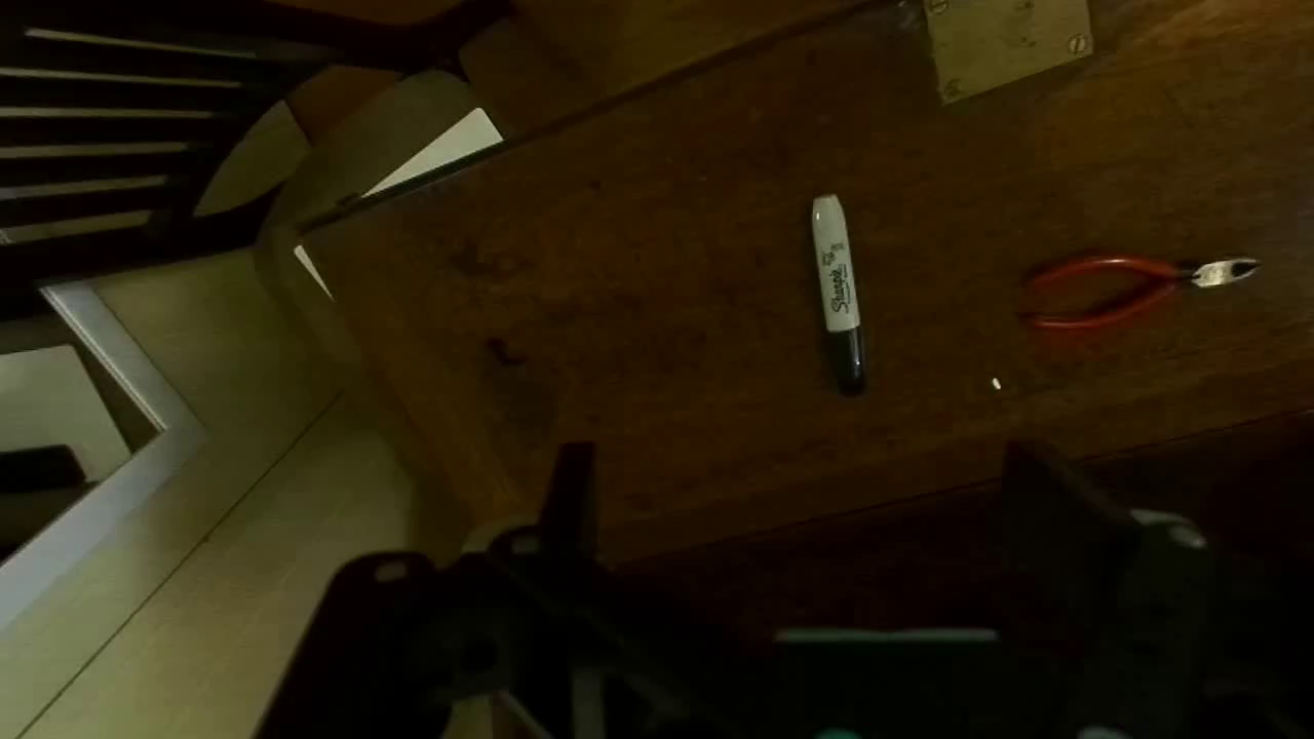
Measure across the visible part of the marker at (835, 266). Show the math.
Real span ≈ 13.3 cm
Edge pixels: (826, 195), (851, 394)
Apparent span = √((851 - 826)² + (394 - 195)²) = 201 px
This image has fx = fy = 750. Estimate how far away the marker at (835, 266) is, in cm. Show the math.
Distance from the camera = focal length × real span / apparent span = 750 × 13.3 / 201 = 49.6 cm
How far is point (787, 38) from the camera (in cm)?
42.3
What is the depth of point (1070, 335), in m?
0.481
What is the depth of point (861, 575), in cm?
59.4
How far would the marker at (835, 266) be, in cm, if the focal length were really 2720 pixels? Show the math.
Distance from the camera = focal length × real span / apparent span = 2720 × 13.3 / 201 = 180.0 cm
